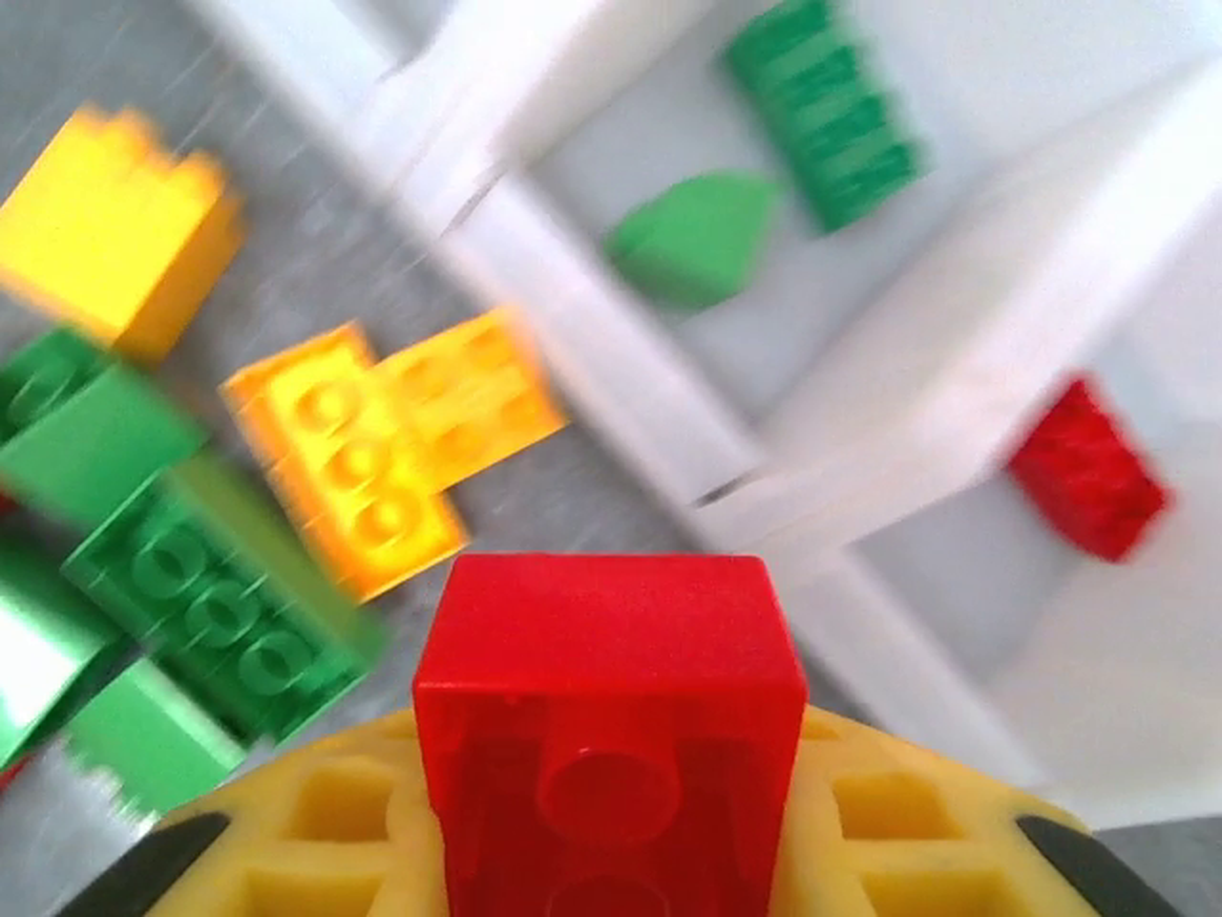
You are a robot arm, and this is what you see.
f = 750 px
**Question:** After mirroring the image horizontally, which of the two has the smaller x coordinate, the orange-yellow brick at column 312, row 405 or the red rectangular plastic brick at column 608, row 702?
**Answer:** the red rectangular plastic brick

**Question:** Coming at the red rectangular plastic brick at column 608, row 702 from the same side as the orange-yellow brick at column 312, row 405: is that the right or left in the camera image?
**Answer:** left

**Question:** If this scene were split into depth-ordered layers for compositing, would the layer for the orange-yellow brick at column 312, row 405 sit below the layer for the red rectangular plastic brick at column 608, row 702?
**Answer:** yes

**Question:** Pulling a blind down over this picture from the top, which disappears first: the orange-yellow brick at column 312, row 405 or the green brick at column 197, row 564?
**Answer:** the orange-yellow brick

